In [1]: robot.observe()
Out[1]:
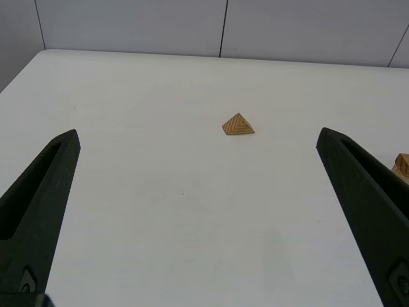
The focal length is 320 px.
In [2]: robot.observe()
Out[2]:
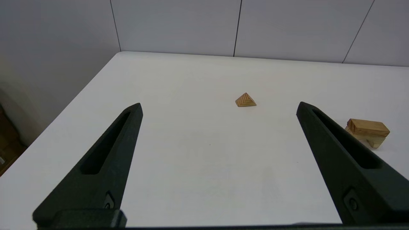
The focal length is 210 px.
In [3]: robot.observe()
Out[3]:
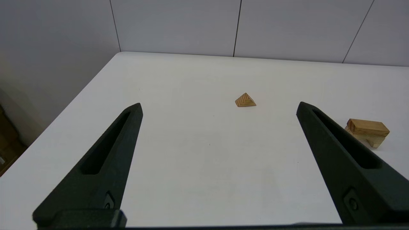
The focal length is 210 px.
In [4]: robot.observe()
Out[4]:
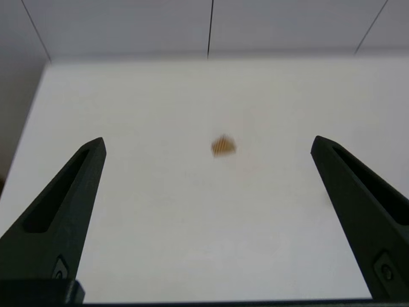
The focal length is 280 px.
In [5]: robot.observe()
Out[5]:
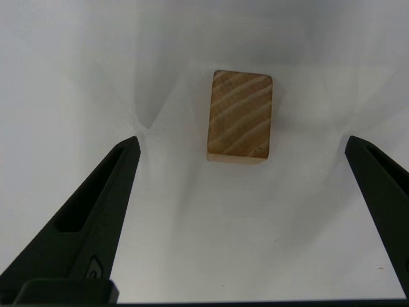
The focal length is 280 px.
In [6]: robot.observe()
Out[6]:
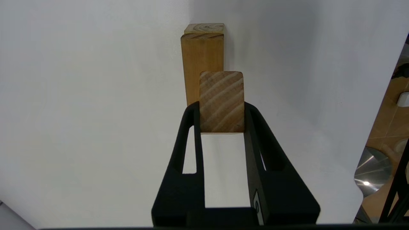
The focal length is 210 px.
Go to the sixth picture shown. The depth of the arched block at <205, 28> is 15.7 centimetres.
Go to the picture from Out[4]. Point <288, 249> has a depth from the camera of 45.0 centimetres.
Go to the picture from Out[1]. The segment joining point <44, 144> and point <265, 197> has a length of 30.6 centimetres.
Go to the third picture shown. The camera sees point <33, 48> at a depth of 71.5 centimetres.
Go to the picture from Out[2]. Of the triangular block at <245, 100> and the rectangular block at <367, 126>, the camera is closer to the rectangular block.
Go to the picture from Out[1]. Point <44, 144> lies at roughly 42.6 centimetres from the camera.
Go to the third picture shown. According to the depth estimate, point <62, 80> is 79.5 centimetres from the camera.
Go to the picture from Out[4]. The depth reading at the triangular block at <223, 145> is 54.9 centimetres.
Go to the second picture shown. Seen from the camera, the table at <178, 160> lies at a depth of 35.8 centimetres.
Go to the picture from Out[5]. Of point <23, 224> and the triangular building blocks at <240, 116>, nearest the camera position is the triangular building blocks at <240, 116>.
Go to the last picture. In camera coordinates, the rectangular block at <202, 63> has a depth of 14.6 centimetres.
